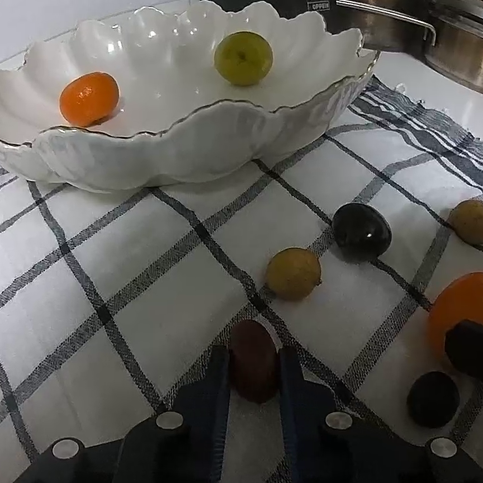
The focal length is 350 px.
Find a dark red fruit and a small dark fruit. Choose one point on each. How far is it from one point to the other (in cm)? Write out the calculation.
Dark red fruit: pixel (254, 361), depth ≈ 11.7 cm
Small dark fruit: pixel (432, 398), depth ≈ 11.0 cm
Offset across the image ≈ 6.9 cm
Depth offset = 11.7 - 11.0 = 0.7 cm
Total distance = √(offset across the image² + depth offset²) = √(6.9² + 0.7²) = 6.9 cm
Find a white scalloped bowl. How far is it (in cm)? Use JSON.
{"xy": [201, 129], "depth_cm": 12.1}
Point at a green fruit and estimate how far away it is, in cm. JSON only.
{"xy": [243, 57], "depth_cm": 23.5}
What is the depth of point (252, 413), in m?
0.119
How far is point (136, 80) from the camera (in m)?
0.273
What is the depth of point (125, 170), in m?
0.138
